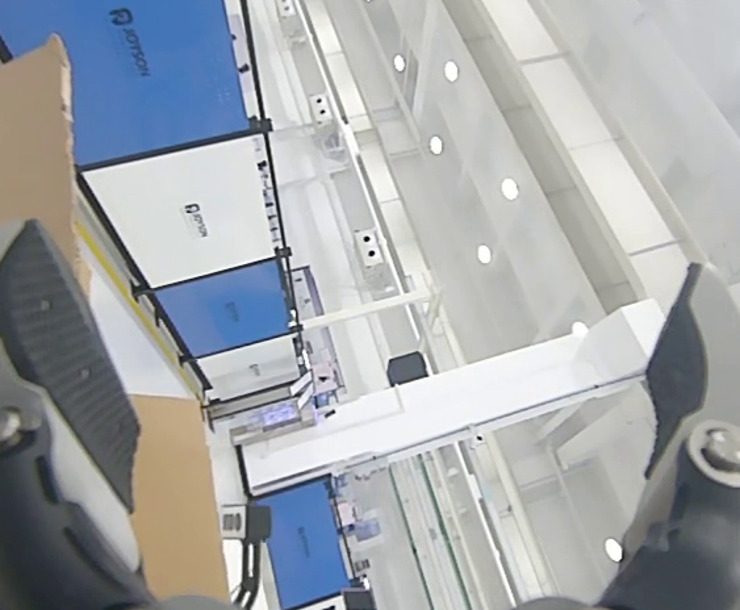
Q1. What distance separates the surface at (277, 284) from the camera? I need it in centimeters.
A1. 491.6 cm.

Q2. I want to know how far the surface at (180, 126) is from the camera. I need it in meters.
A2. 3.207 m.

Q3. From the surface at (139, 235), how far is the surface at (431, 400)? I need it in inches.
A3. 146.5 in.

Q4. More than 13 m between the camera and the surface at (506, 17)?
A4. No.

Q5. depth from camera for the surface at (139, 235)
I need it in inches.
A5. 154.2 in.

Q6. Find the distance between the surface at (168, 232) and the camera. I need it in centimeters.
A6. 394.8 cm.

